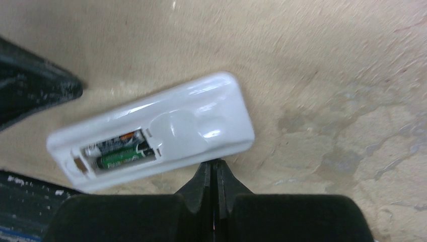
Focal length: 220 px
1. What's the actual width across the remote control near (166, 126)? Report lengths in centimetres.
4.8 cm
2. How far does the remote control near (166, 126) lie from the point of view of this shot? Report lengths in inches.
5.2 in
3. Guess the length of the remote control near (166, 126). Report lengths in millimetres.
129 mm
